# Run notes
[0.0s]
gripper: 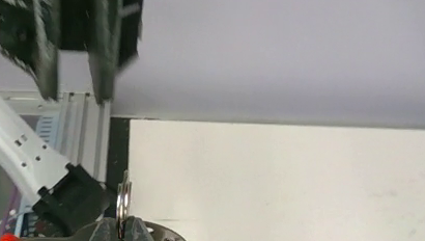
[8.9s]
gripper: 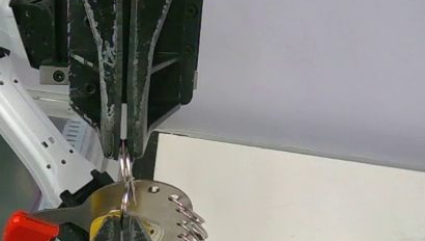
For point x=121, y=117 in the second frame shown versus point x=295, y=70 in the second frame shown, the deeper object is point x=295, y=70 in the second frame shown.
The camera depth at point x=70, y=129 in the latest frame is 71.9 centimetres.
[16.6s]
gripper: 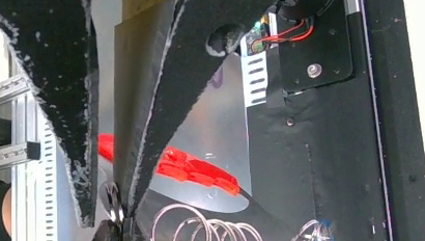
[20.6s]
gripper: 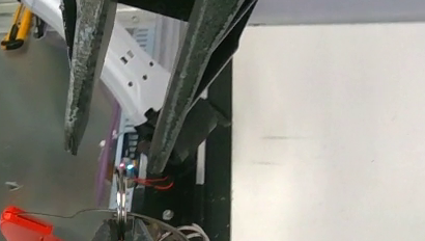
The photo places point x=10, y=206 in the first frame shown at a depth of 62.9 centimetres.
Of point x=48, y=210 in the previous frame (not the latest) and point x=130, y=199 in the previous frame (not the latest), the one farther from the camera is point x=48, y=210 in the previous frame (not the latest).
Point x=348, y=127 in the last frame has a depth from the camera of 66.3 centimetres.
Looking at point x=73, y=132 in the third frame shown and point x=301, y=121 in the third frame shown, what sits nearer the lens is point x=73, y=132 in the third frame shown.
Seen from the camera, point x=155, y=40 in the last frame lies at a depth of 75.0 centimetres.
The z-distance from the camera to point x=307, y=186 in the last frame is 61.5 centimetres.
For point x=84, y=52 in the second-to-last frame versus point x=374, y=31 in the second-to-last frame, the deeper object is point x=374, y=31 in the second-to-last frame.
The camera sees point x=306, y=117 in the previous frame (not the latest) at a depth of 48.1 centimetres.
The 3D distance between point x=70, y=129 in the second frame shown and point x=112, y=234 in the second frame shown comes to 63.6 centimetres.
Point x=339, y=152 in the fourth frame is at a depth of 64.2 centimetres.
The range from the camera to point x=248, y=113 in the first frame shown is 89.1 centimetres.
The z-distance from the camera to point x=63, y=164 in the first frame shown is 54.1 centimetres.
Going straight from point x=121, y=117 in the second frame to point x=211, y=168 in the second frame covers 59.4 centimetres.
